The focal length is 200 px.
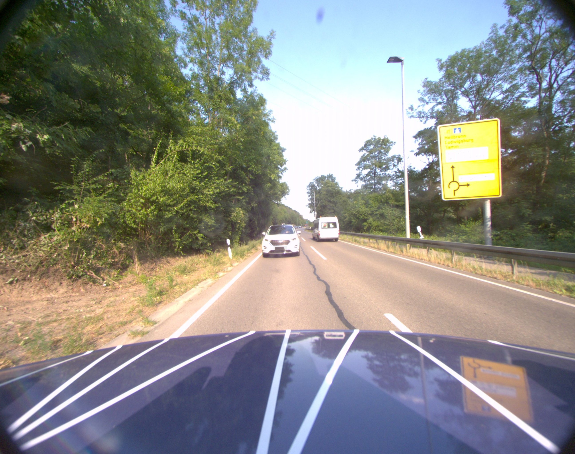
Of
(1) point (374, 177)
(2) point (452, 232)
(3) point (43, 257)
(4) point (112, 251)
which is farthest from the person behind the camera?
(1) point (374, 177)

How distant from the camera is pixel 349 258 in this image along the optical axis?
10.0 metres

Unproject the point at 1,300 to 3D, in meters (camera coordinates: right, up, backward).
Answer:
(-5.45, -1.35, -3.84)

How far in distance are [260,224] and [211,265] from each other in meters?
14.5

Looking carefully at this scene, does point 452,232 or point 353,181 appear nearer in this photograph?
point 452,232

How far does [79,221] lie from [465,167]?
13175 mm

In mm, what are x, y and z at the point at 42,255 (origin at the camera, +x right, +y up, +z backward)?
(-5203, -550, -4269)

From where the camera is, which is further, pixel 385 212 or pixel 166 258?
pixel 385 212

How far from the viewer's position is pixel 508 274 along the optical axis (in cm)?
614

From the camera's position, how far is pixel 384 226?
23.7 meters

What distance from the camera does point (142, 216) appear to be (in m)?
6.06

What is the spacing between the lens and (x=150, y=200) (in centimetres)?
597

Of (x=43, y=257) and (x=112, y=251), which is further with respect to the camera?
(x=112, y=251)

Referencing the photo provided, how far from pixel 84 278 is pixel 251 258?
667cm

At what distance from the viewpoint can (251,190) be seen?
51.5 ft

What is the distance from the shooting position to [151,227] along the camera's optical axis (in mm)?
6719

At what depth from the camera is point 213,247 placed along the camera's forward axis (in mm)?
11723

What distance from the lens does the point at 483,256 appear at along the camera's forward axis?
617 cm

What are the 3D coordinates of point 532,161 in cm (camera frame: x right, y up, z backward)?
(1730, 479, -1435)

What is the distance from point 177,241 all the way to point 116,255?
1834 millimetres

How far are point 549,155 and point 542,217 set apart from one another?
19.6 ft

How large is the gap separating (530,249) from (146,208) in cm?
1534

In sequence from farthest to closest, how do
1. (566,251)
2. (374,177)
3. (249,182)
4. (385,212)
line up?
(374,177) > (385,212) > (249,182) > (566,251)
